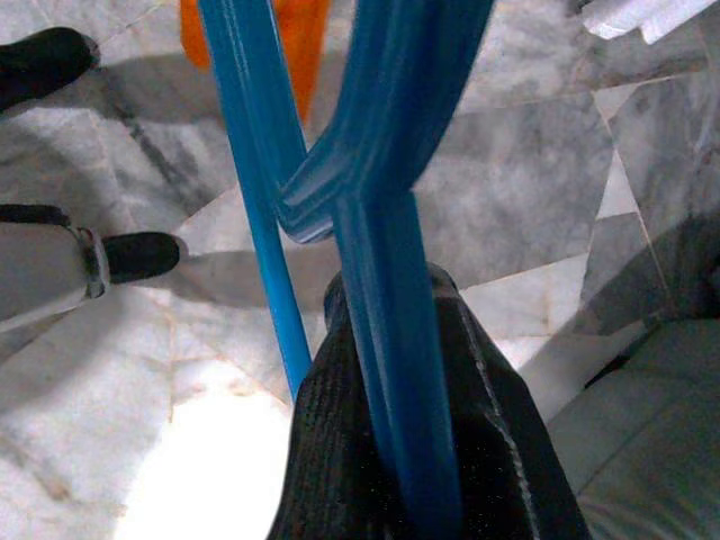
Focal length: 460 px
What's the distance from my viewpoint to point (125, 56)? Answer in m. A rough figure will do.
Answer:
Around 0.63 m.
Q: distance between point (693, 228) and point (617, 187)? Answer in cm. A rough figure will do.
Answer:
Close to 21 cm.
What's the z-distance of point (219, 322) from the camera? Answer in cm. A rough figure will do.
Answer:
Roughly 68 cm.
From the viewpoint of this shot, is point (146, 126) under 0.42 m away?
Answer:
No
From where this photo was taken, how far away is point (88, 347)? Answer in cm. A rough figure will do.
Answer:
Estimated at 64 cm.
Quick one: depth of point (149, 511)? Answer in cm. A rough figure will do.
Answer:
67 cm, roughly.
